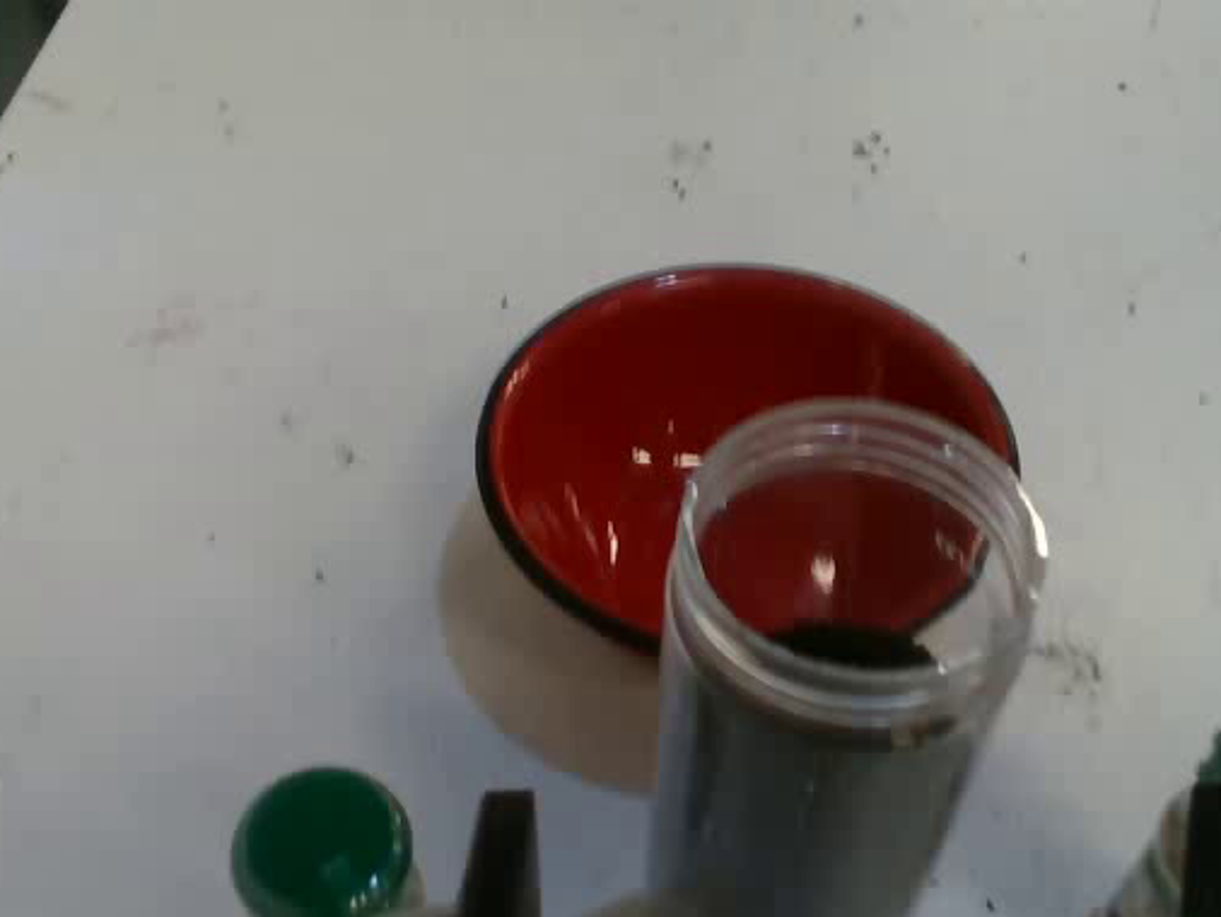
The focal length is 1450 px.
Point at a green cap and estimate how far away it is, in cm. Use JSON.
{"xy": [322, 843], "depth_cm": 30.2}
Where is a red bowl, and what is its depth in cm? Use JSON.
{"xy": [606, 409], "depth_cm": 47.6}
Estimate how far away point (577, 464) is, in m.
0.47
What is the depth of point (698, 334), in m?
0.48
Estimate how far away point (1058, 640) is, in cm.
45.7
